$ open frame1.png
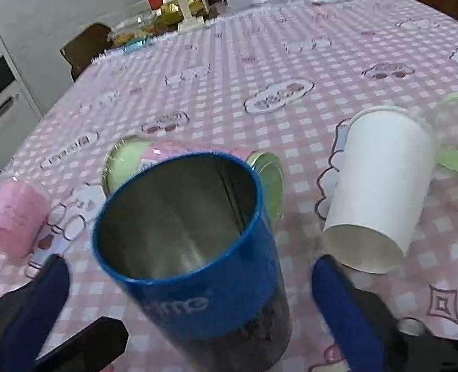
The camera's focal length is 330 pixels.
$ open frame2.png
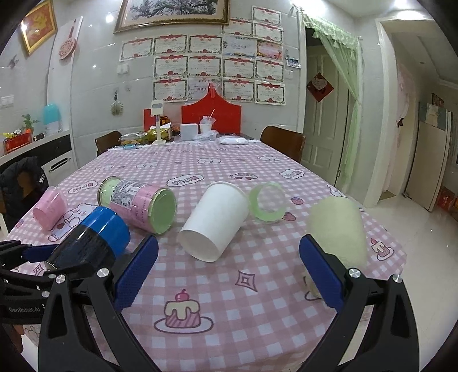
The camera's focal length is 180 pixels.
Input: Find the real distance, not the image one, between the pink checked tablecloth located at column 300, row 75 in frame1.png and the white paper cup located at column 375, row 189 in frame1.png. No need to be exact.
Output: 11 in.
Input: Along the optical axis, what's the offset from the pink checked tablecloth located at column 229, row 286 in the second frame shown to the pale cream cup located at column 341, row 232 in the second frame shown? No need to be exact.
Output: -1 in.
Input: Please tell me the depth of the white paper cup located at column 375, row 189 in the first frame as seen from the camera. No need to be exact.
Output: 7 in.
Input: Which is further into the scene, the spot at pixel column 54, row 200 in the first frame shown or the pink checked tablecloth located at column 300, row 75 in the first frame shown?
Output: The pink checked tablecloth located at column 300, row 75 in the first frame shown.
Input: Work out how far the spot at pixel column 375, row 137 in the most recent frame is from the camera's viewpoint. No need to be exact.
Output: 55 in.
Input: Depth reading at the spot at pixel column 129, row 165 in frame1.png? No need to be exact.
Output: 10 in.
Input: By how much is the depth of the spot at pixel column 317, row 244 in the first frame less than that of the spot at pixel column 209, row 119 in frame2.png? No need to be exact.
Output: 29 in.
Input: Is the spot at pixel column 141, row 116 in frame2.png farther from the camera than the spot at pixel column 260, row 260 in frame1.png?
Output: Yes.
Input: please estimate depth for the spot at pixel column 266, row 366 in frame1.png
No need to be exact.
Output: 6 in.
